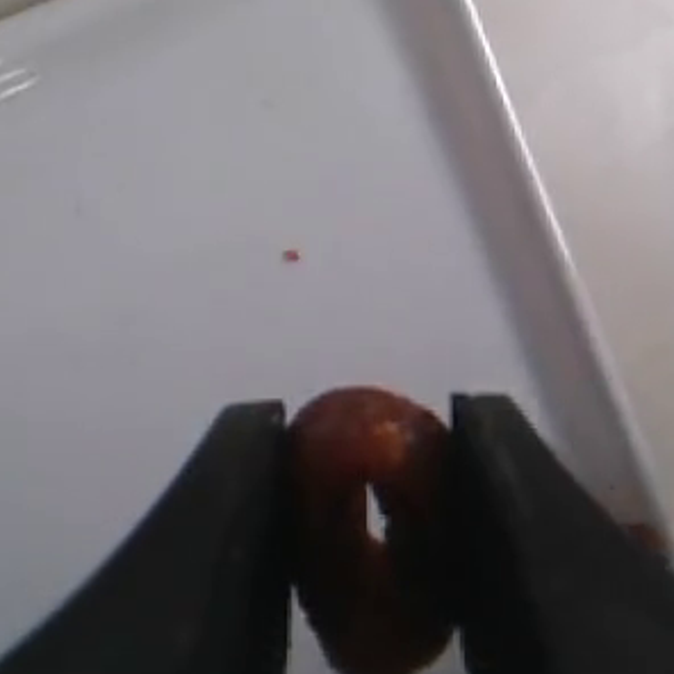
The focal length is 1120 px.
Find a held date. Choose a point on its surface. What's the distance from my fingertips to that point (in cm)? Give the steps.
Where the fingertips would meet: at (367, 482), depth ≈ 12.0 cm
Held date: at (370, 536), depth ≈ 10.9 cm
Forward = object depth − fingertip depth = 10.9 − 12.0 = -1.1 cm
Right of the fingertips ≈ 0.0 cm
Down from the fingertips ≈ 0.2 cm
Straight-line distance = √(forward² + right² + down²) = √((-1.1)² + 0.0² + 0.2²) = 1.1 cm
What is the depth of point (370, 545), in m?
0.108
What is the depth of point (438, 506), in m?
0.109
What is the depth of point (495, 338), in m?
0.298
